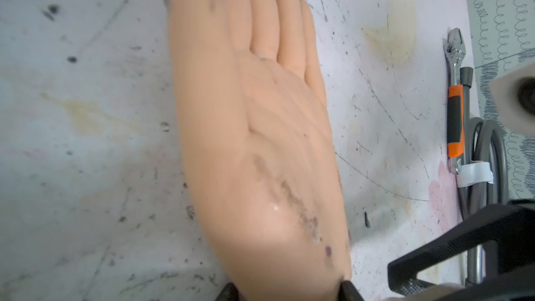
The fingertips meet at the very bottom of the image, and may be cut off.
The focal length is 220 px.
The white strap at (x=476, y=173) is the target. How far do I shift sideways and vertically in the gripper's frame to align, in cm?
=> 24.4 cm right / 4.1 cm down
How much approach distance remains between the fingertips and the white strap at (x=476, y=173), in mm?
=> Roughly 190 mm
